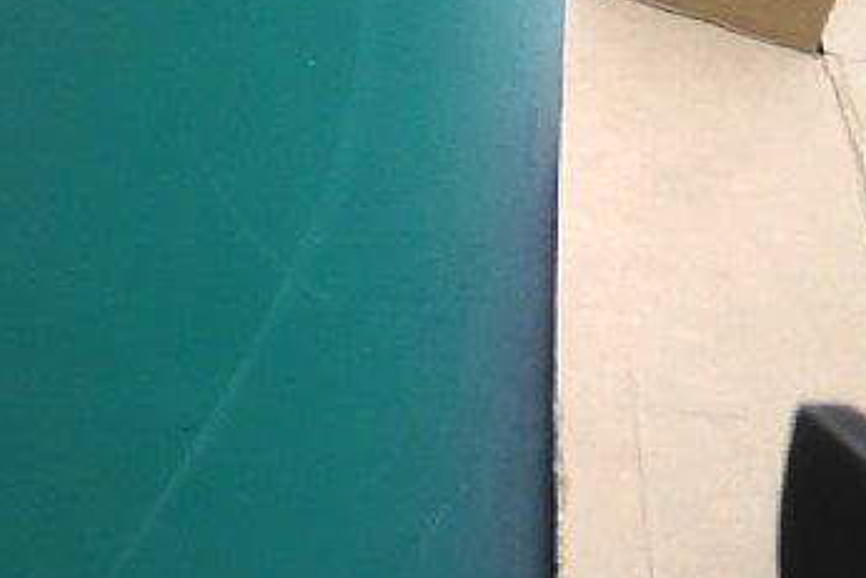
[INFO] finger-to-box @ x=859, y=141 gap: 34.8 centimeters.
